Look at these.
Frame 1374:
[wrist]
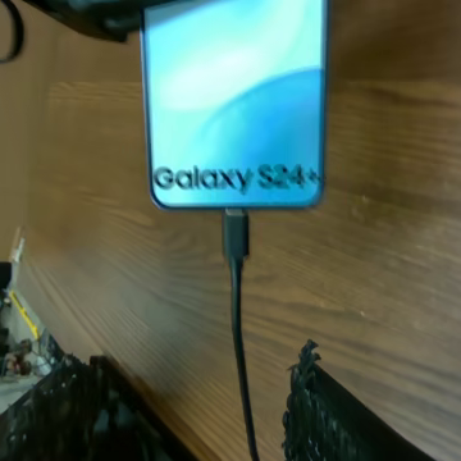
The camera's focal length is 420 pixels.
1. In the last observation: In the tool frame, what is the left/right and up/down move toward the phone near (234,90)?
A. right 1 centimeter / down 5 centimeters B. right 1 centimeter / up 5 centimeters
B. right 1 centimeter / up 5 centimeters
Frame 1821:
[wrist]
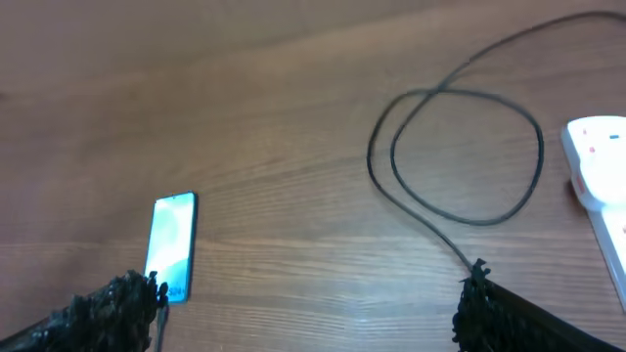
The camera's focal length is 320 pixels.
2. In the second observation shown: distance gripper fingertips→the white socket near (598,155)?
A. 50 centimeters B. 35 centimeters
B. 35 centimeters
